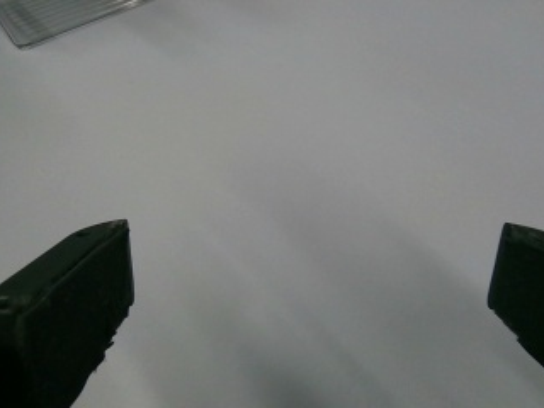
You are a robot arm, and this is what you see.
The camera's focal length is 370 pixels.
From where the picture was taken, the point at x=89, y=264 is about 7 centimetres away.
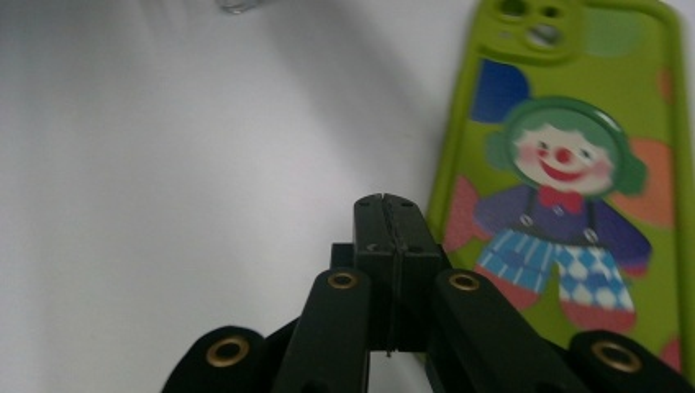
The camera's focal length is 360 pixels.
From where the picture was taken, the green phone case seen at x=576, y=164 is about 11 centimetres away.
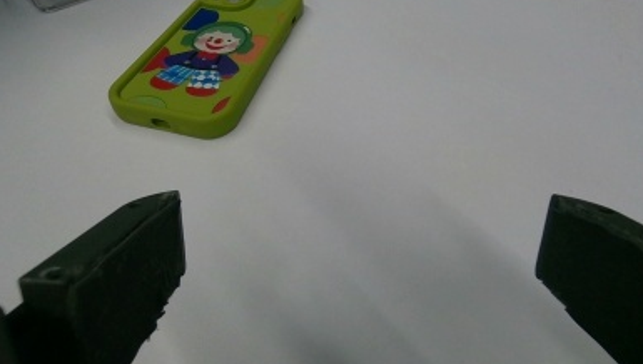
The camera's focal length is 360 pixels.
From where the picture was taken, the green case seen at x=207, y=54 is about 22 centimetres away.
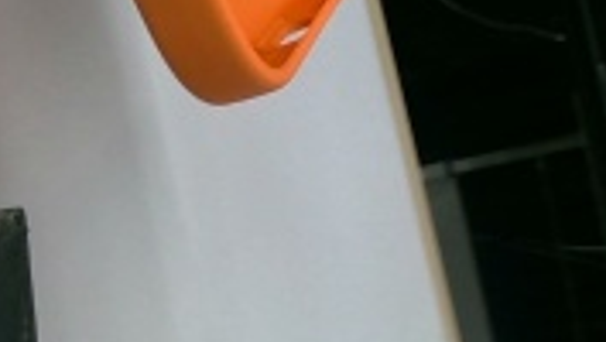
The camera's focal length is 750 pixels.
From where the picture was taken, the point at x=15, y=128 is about 17 centimetres away.
